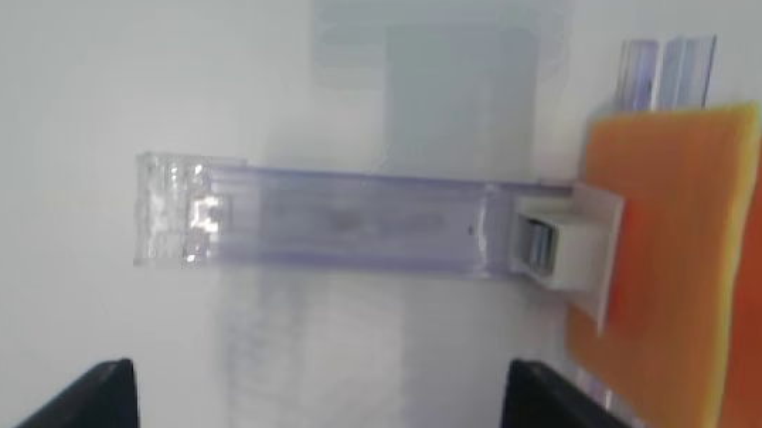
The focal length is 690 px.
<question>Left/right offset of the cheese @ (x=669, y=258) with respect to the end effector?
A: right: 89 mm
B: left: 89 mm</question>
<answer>A</answer>
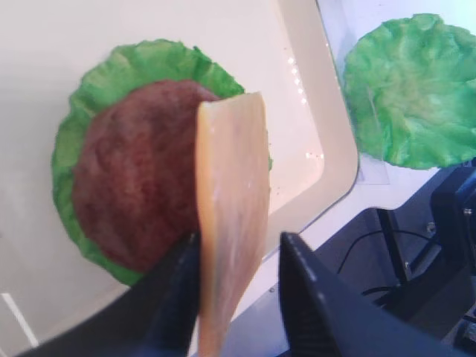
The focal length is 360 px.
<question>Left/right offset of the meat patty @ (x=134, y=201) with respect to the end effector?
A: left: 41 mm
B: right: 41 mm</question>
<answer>A</answer>
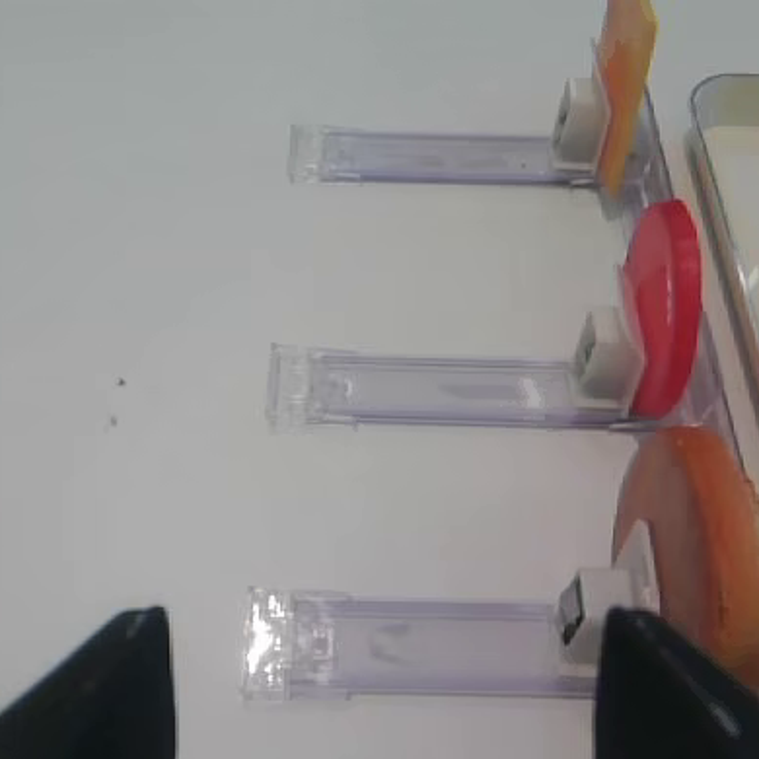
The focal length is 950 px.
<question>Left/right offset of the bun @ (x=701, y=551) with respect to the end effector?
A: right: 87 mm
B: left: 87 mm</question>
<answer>A</answer>
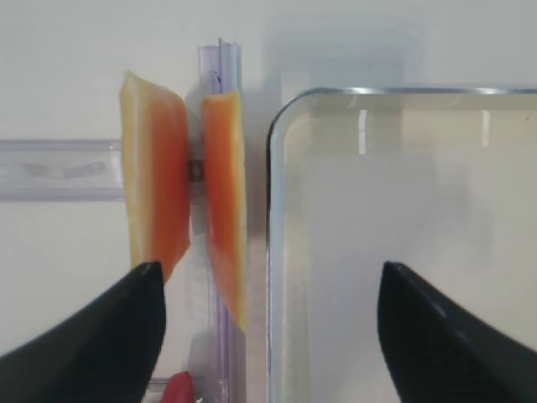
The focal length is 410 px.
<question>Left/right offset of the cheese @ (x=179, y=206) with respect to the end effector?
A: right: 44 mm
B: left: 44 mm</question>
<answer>B</answer>
